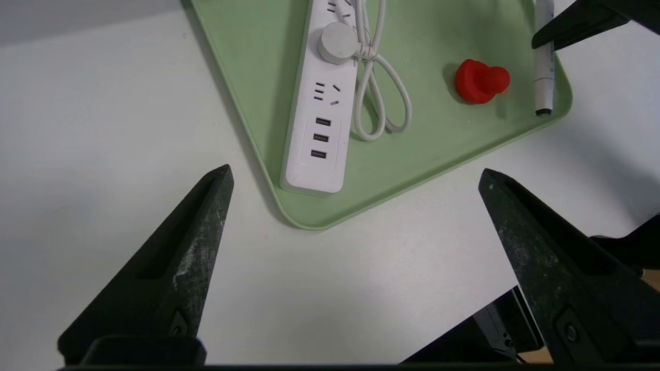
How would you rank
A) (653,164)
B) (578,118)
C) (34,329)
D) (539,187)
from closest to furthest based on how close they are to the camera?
(34,329), (539,187), (578,118), (653,164)

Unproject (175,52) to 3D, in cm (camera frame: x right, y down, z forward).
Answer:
(-13.2, -11.5, 28.1)

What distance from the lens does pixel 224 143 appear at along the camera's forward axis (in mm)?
283

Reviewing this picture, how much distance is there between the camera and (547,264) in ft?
0.281

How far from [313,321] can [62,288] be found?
0.622 feet

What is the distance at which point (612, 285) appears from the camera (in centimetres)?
7.3

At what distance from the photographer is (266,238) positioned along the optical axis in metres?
0.282

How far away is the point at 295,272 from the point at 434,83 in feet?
0.785

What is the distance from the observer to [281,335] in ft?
0.902

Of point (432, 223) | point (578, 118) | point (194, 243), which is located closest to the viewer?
point (194, 243)

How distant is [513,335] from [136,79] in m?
0.555

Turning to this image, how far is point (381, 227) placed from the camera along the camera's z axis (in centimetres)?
31.3

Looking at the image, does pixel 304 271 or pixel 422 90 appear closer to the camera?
pixel 304 271

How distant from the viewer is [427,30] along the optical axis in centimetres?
35.6

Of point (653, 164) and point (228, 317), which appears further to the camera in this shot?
point (653, 164)

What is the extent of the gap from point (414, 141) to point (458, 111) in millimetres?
66

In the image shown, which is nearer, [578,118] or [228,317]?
[228,317]

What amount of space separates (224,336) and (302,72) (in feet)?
0.731

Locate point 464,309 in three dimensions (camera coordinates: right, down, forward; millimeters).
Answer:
(134, 121, 327)

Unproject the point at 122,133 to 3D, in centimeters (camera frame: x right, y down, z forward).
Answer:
(-16.4, -4.3, 26.2)

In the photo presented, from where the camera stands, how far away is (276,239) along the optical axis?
0.933ft

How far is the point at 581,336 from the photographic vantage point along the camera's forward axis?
7.5cm

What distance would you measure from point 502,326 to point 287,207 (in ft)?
1.240
